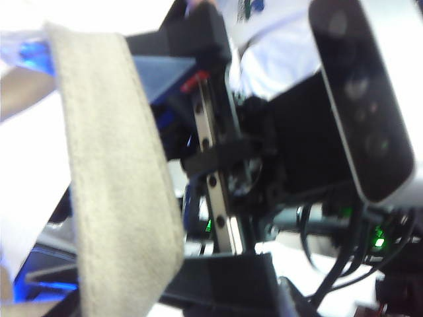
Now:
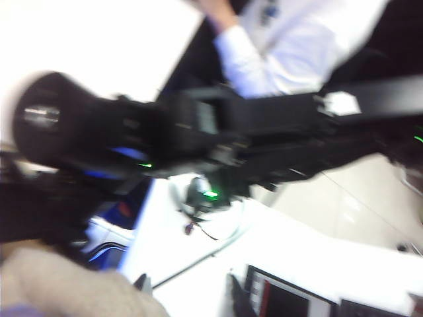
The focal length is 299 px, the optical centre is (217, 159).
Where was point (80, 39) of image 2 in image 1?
[19, 18]
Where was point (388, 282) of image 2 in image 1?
[333, 297]
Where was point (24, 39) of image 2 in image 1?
out of view
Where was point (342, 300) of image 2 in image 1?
out of view
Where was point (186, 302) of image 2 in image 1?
out of view
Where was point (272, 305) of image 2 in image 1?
out of view
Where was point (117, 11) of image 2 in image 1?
out of view
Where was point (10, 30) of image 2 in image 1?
out of view
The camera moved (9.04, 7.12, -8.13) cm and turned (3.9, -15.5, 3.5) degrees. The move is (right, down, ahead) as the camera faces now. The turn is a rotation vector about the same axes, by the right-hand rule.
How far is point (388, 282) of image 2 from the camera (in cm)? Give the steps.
Same point in image 1: (333, 297)
Lens distortion: small
With the camera's turn undone = (333, 297) rotated by (-3.9, 15.5, -3.5) degrees = (459, 337)
Shift in x = 459 − 388 = 71 px
Pixels from centre = 459 − 217 = 242 px
Depth = (focal length × move right − pixels from centre × move ahead) / shift = (299 × 9.04 − 242 × (-8.13)) / 71 = (2702.96 − (-1967.46)) / 71 = 4670.42 / 71 = 65.8 cm
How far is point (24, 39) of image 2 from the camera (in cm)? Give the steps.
Same point in image 1: out of view, so can't triangulate
Depth ≈ 47.2 cm
